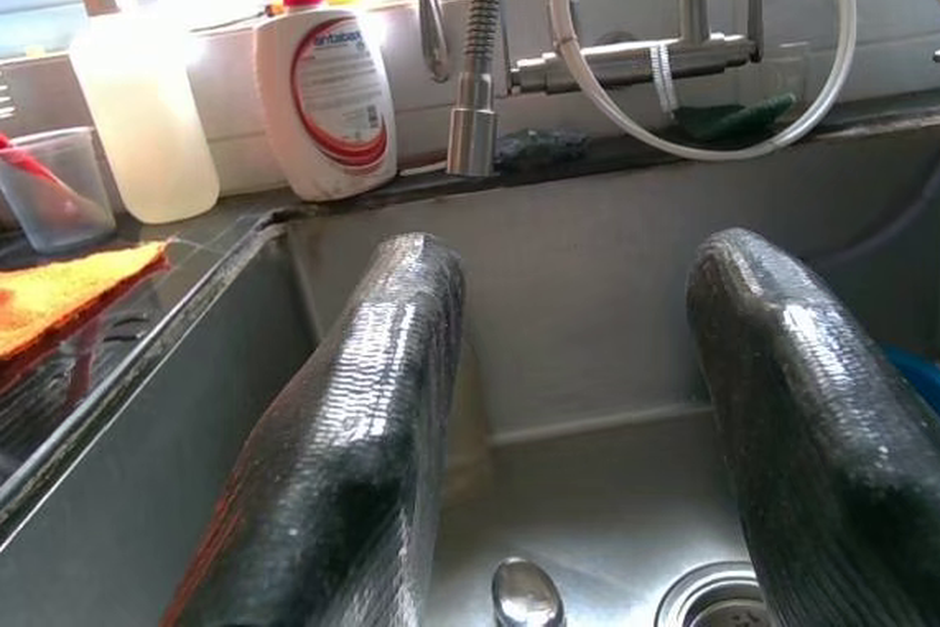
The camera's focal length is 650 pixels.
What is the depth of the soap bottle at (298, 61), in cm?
44.8
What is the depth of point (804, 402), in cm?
6.2
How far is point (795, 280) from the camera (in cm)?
7.8
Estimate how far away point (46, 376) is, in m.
0.281
